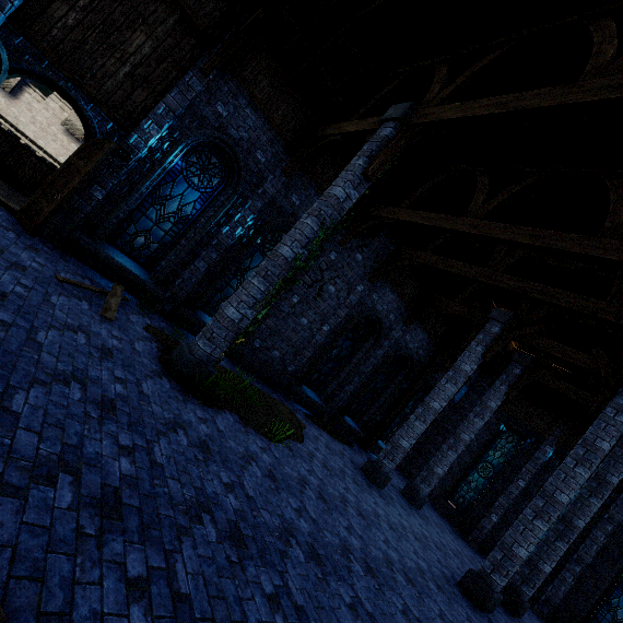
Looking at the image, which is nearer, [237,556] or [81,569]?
[81,569]

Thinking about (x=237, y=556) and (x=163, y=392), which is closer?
(x=237, y=556)

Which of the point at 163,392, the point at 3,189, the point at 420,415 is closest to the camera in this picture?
the point at 163,392

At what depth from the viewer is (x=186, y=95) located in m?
8.35

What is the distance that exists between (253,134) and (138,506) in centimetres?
903

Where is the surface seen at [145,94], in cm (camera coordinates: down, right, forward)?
(-496, -379, 809)

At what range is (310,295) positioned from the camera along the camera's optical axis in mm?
12085

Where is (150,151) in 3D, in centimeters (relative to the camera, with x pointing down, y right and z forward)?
(-383, -386, 843)

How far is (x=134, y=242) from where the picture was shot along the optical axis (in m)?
9.28

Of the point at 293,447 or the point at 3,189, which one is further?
the point at 3,189

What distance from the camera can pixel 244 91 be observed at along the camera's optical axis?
29.5 feet

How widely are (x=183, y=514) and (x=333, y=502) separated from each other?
437cm

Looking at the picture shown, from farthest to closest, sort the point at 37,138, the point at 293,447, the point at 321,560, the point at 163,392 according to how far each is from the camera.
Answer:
1. the point at 37,138
2. the point at 293,447
3. the point at 163,392
4. the point at 321,560

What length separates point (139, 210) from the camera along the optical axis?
29.8ft

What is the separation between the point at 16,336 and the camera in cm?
401

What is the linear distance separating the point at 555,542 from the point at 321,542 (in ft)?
30.3

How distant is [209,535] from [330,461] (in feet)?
21.8

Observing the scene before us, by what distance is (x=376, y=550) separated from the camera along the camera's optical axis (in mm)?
6479

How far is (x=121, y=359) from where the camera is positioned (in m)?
5.53

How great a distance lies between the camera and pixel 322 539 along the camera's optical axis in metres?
5.25

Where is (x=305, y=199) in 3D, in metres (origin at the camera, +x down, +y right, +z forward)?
(-3.43, -0.19, 10.78)

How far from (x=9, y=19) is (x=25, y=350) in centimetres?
701

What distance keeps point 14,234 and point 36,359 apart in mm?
4443
